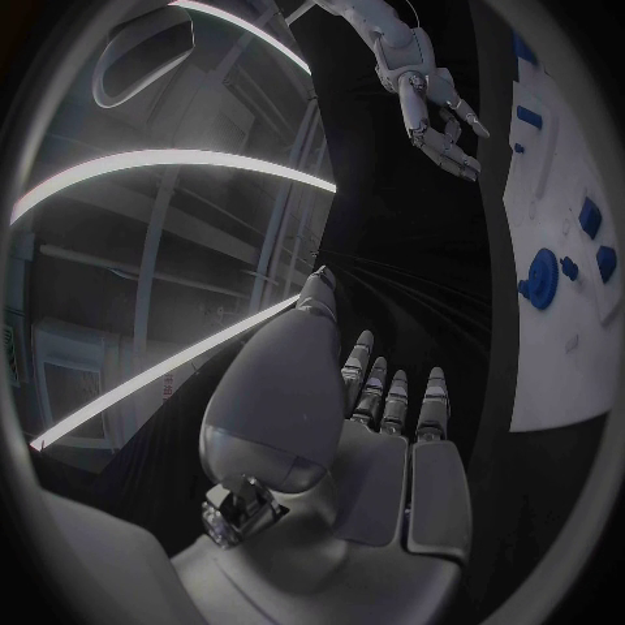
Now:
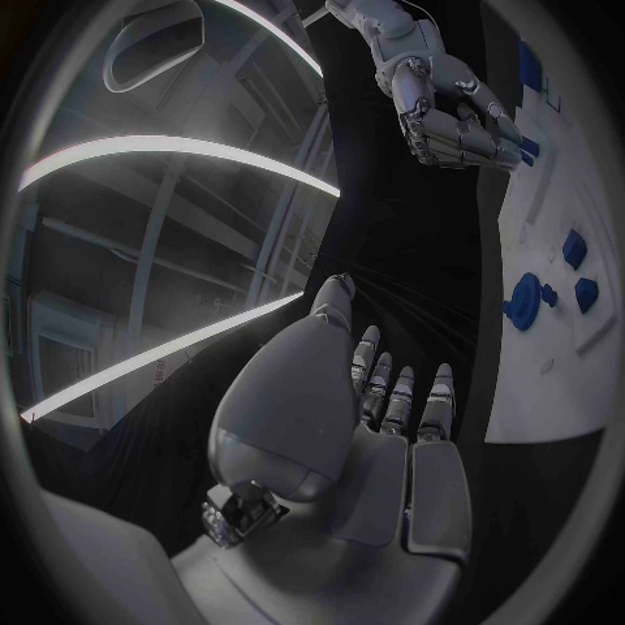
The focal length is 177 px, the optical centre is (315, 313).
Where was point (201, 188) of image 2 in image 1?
[196, 198]
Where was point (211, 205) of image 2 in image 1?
[208, 214]
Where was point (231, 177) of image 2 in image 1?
[225, 184]
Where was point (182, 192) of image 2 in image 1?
[178, 204]
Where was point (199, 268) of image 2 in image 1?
[200, 279]
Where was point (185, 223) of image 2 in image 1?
[183, 235]
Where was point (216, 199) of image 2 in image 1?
[212, 208]
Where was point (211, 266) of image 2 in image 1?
[212, 275]
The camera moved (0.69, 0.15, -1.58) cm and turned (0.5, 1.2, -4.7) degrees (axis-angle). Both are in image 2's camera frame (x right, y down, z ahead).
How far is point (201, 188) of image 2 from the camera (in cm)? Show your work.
Same point in image 1: (196, 198)
Lens distortion: too large to triangulate
Depth ≈ 178.0 cm
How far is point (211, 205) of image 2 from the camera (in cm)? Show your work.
Same point in image 1: (208, 214)
Lens distortion: too large to triangulate
Depth ≈ 195.2 cm
